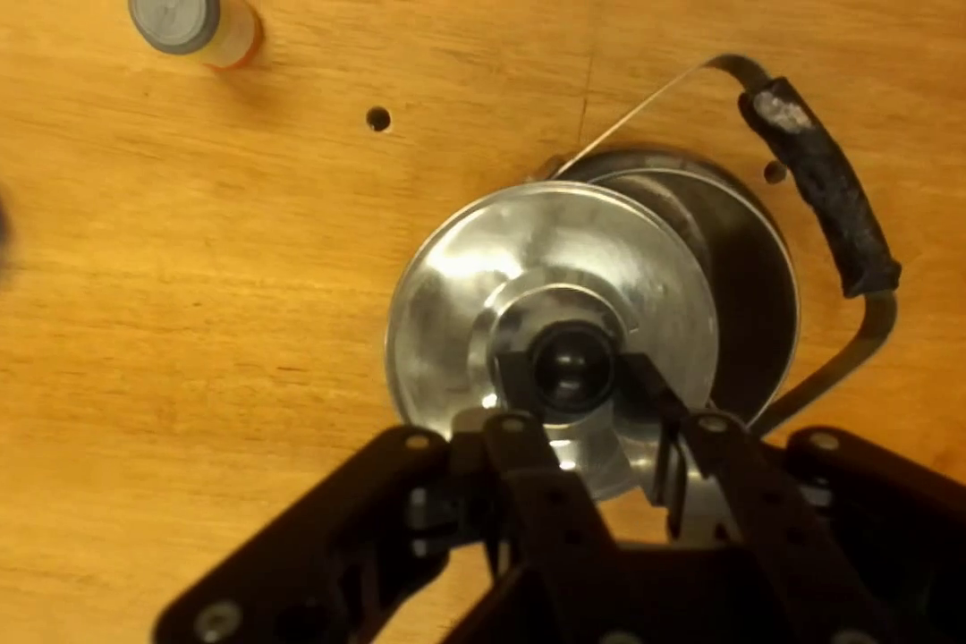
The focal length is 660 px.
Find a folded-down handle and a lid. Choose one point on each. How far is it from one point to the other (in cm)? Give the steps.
Folded-down handle: pixel (819, 184), depth ≈ 19.7 cm
Lid: pixel (458, 295), depth ≈ 17.5 cm
Offset in the image plane ≈ 11.3 cm
Depth offset = 19.7 - 17.5 = 2.2 cm
Total distance = sqrt(offset in the image plane^2 + depth offset^2) = sqrt(11.3^2 + 2.2^2) = 11.5 cm
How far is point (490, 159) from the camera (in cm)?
25.8
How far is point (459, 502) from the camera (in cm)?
11.8
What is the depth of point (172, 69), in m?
0.25
